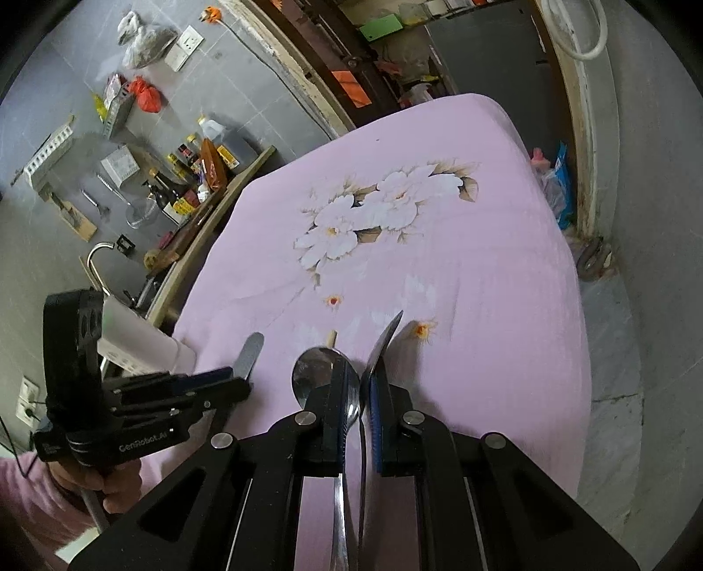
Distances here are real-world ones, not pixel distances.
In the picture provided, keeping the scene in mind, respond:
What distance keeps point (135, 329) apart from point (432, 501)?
0.307m

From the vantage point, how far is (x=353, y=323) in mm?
167

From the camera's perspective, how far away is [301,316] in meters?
0.199

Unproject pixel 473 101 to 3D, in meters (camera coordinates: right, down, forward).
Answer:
(0.150, -0.242, 0.245)

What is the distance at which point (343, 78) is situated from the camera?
42.06 inches

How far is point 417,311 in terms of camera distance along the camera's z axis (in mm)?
147

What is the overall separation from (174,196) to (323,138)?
1.876ft

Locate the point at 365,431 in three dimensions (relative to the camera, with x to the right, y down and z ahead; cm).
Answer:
(0.6, 6.5, 12.0)

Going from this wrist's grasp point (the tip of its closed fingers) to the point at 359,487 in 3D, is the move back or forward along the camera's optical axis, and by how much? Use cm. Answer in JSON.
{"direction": "back", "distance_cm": 2.4}

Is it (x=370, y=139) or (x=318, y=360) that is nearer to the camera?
(x=318, y=360)

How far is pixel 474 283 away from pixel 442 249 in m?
0.036

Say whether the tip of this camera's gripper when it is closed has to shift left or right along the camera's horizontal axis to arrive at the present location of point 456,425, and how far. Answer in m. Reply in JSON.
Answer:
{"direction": "right", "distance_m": 0.044}

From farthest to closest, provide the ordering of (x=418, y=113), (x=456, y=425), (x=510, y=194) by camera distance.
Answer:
(x=418, y=113) > (x=510, y=194) > (x=456, y=425)

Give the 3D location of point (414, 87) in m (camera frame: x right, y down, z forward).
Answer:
(0.373, -1.262, 1.235)

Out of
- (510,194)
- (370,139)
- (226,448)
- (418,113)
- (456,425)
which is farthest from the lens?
(370,139)

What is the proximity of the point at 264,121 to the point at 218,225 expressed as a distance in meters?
0.379

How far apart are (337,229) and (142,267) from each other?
1.008m

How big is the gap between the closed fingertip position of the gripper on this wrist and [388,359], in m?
0.020

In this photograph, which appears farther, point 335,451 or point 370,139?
point 370,139

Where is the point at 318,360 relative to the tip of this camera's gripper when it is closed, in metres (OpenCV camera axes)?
(-0.018, -0.004, 0.004)

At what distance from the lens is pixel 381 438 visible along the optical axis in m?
0.074

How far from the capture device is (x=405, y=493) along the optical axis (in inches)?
3.72

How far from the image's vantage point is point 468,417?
0.333 ft

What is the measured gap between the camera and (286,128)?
70.5 cm

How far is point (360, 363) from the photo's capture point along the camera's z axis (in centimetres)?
14.8

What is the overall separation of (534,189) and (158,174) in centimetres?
106.6

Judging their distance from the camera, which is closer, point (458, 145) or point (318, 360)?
point (318, 360)
